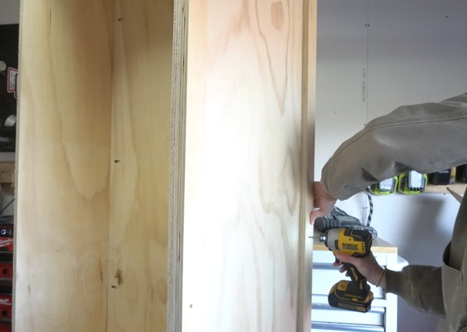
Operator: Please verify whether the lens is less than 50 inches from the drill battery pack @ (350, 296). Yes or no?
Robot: Yes
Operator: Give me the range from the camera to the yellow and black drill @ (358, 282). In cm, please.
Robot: Its depth is about 97.0 centimetres.
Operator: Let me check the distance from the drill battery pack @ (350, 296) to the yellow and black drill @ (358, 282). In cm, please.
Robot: About 3.9 centimetres apart.
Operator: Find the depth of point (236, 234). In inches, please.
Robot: I'd say 25.1 inches.
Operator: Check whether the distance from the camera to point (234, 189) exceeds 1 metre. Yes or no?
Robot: No
